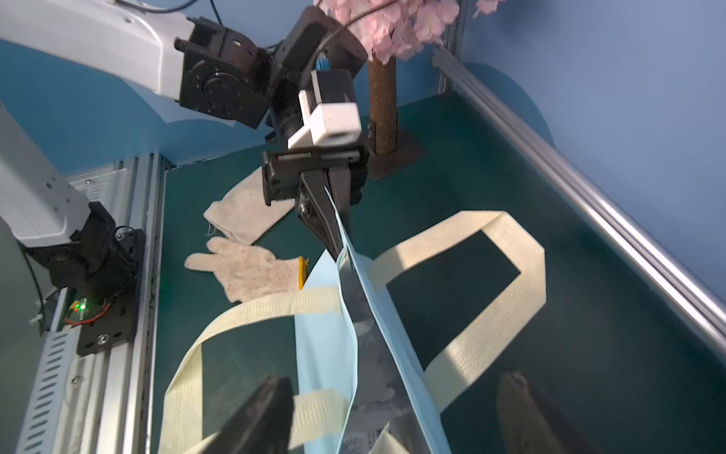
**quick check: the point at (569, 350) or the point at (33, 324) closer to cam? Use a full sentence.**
Of the point at (33, 324) and the point at (569, 350), the one nearer the lens is the point at (569, 350).

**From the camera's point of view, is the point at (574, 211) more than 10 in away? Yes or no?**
Yes.

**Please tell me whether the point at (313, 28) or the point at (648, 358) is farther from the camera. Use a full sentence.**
Comparing the point at (648, 358) and the point at (313, 28), the more distant object is the point at (648, 358).

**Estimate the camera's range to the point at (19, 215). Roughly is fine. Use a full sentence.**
Along the camera's viewing axis, the point at (19, 215) is 16 in out.

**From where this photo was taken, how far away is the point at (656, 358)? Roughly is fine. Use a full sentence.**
From the lens, the point at (656, 358) is about 16 in away.

